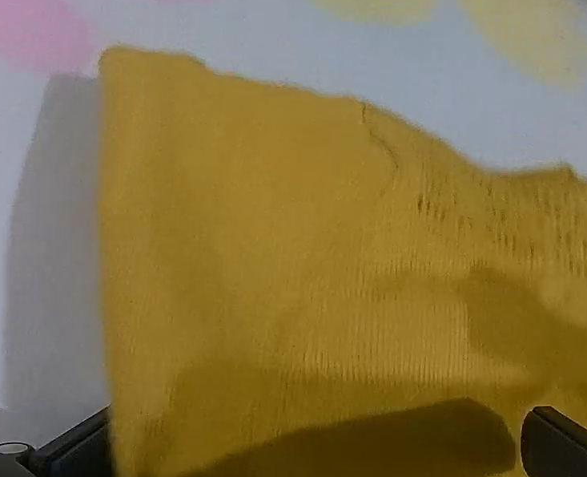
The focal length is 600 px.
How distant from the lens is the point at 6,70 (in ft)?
0.566

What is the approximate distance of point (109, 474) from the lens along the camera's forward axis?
11.0cm

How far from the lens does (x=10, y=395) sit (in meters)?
0.119

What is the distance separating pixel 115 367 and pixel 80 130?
81 millimetres

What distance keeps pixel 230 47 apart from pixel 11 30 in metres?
0.084

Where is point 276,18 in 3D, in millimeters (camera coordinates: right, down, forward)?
(-8, -95, 247)

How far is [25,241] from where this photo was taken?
0.142 meters

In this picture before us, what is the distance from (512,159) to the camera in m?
0.258

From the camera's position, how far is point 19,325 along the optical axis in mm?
130

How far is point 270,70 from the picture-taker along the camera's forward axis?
0.733 feet

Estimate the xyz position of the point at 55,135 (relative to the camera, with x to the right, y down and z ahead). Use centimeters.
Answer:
(-7.1, -3.1, 16.6)

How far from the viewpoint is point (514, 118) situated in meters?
0.281

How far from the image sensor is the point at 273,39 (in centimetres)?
23.7

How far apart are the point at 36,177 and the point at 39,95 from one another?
3.4 centimetres

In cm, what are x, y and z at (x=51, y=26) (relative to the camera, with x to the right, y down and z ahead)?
(-8.7, -7.7, 19.2)
